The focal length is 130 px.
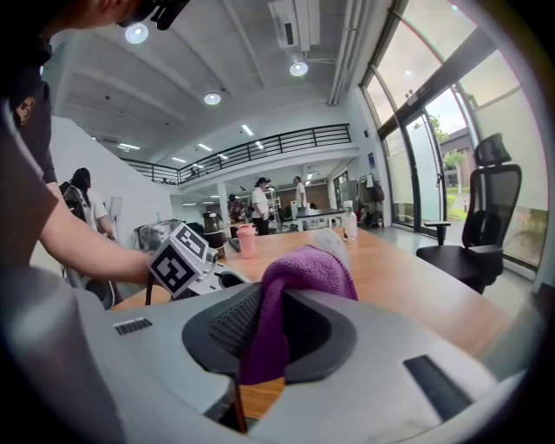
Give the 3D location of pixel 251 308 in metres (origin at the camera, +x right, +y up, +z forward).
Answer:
(-0.016, -0.063, 0.082)

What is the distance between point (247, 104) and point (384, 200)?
5515mm

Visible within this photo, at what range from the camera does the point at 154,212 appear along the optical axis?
2.766 metres

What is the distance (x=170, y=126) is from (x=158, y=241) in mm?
5376

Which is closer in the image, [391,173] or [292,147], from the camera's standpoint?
[391,173]

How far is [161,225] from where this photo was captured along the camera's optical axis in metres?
1.893

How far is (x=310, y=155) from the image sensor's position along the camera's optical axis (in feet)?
13.218

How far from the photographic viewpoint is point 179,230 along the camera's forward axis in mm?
171

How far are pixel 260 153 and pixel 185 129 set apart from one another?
337.2 centimetres

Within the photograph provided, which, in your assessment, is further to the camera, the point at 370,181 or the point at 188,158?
the point at 188,158

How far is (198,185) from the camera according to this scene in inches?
194.06

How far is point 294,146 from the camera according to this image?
4.208 m

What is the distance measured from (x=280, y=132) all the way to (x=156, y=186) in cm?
442.9

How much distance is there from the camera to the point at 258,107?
12.884ft

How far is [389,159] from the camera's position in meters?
2.569

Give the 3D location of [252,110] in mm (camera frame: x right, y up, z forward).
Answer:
(-743, 4018, 3962)

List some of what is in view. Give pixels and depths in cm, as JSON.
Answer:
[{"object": "purple cloth", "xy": [303, 270], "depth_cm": 9.7}]

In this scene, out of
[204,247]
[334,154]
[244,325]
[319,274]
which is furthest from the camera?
[334,154]
